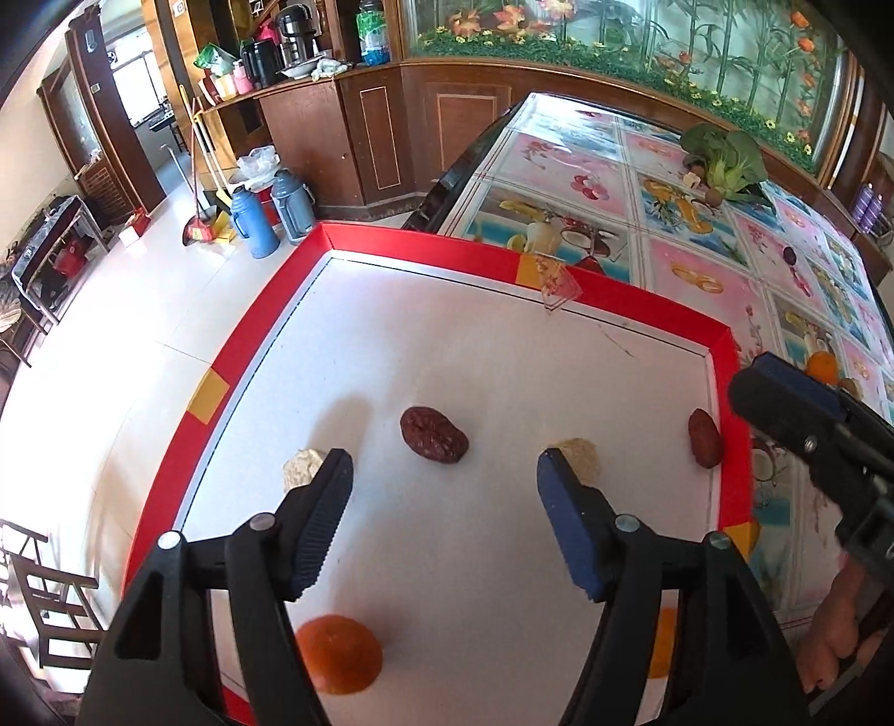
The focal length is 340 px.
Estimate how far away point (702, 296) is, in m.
0.20
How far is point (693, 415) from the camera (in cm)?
13.8
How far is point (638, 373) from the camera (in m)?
0.16
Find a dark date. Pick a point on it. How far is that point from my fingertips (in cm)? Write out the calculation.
Where the fingertips would meet: pixel (442, 457), depth ~ 13.1 cm
Dark date: pixel (426, 429), depth ~ 13.1 cm
Forward = object depth - fingertip depth = 13.1 - 13.1 = 0.0 cm
Right of the fingertips ~ -0.6 cm
Down from the fingertips ~ -1.1 cm
Straight-line distance = sqrt(forward**2 + right**2 + down**2) = sqrt(0.0**2 + (-0.6)**2 + (-1.1)**2) = 1.3 cm
